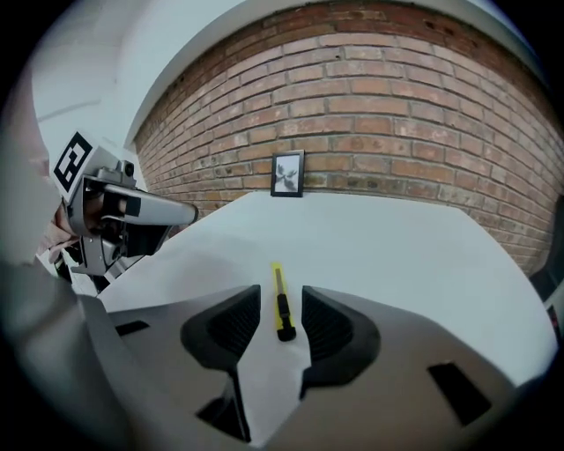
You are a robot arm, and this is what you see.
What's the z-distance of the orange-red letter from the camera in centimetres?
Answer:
The camera can't see the orange-red letter from here.
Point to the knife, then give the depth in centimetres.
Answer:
(278, 284), 15.6 centimetres
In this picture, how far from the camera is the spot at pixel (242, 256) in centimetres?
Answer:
Roughly 21.2 centimetres from the viewpoint.
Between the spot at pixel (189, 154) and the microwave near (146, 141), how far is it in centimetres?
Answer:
I can't see the microwave here.
